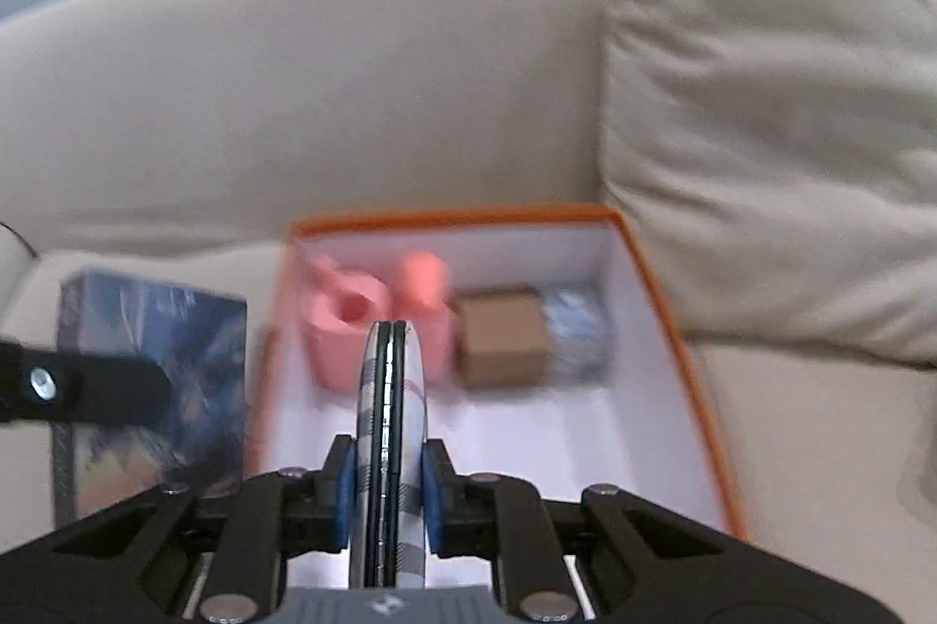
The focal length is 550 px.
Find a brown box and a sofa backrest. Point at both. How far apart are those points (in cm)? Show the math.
Brown box: pixel (502, 348), depth ≈ 34.9 cm
Sofa backrest: pixel (223, 98), depth ≈ 47.3 cm
Gap across the image ≈ 33.2 cm
Depth gap = 47.3 − 34.9 = 12.4 cm
Distance = √(gap across the image² + depth gap²) = √(33.2² + 12.4²) = 35.4 cm
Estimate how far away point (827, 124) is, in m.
0.295
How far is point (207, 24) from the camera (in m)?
0.445
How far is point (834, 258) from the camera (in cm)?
32.5
